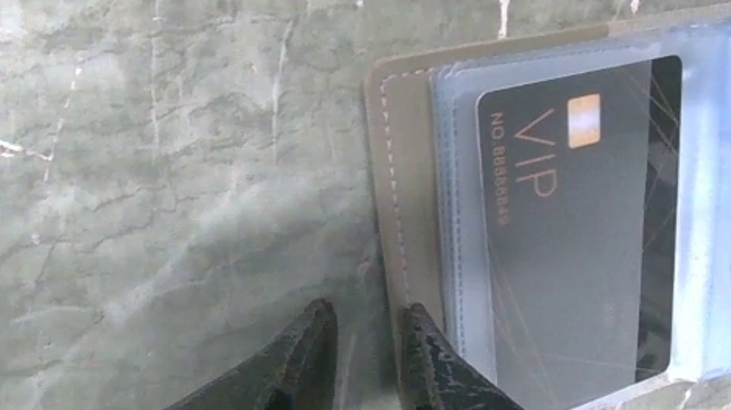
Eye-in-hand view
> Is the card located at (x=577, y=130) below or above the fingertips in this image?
above
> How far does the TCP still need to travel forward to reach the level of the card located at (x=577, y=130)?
3.8 cm
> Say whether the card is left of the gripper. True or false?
false
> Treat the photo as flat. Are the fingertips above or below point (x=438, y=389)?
above
